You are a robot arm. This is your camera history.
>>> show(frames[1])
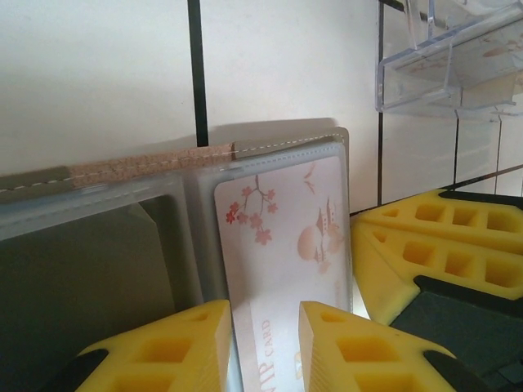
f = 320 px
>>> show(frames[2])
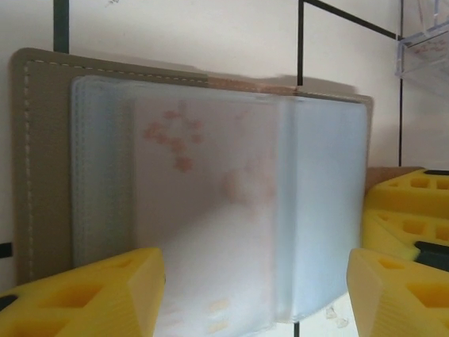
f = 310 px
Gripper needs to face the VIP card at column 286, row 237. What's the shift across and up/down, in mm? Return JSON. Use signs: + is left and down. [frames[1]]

{"left_mm": -7, "down_mm": -13}

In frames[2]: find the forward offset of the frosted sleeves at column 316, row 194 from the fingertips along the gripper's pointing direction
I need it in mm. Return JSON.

{"value_mm": 49}

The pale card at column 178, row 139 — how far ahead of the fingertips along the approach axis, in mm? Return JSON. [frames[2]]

{"value_mm": 22}

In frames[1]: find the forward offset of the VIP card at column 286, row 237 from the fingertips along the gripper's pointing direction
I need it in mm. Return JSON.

{"value_mm": 21}

